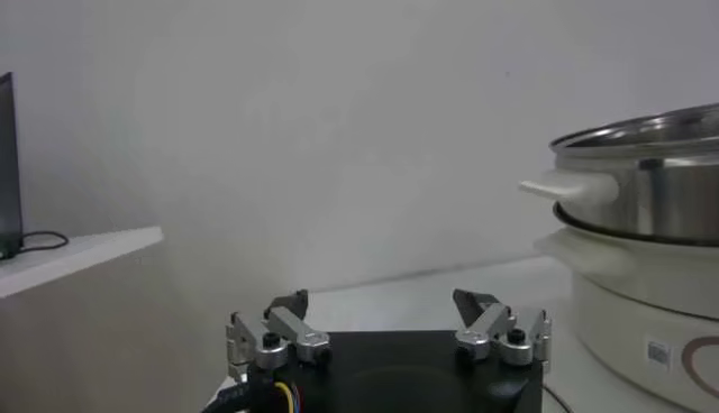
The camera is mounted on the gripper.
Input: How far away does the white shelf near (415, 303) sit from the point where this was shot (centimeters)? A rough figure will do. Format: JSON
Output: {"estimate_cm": 60}
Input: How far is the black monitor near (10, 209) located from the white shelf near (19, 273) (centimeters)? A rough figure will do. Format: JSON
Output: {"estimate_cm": 25}
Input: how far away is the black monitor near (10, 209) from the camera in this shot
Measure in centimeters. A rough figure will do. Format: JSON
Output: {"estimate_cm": 52}
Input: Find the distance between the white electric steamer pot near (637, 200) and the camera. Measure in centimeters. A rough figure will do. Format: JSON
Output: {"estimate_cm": 27}
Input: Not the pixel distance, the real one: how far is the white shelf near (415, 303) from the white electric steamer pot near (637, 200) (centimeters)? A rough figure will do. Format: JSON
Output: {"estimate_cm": 38}
